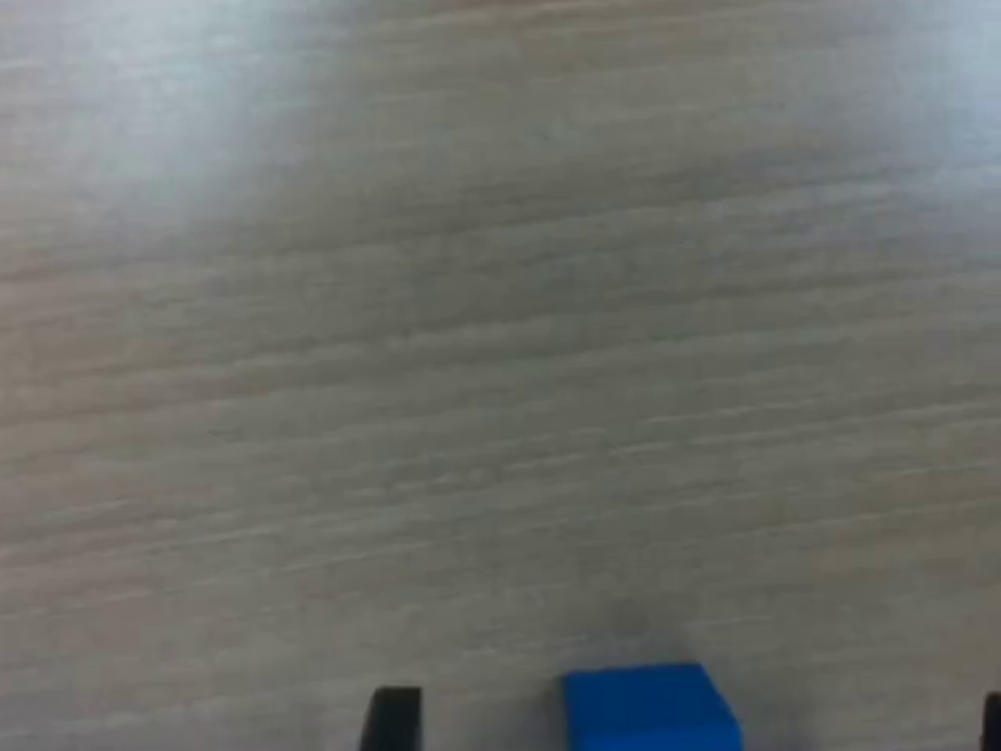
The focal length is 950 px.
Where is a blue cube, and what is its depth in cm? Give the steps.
Position in the image: (659, 707)
Edge pixels: (566, 707), (728, 707)
Span in pixels = 728 - 566 = 162 px
Physical span ≈ 2.7 cm
Distance = focal length × physical span / span in pixels = 950 × 2.7 / 162 = 15.8 cm
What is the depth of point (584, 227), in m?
0.170
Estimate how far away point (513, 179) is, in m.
0.169
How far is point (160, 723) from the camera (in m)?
0.174
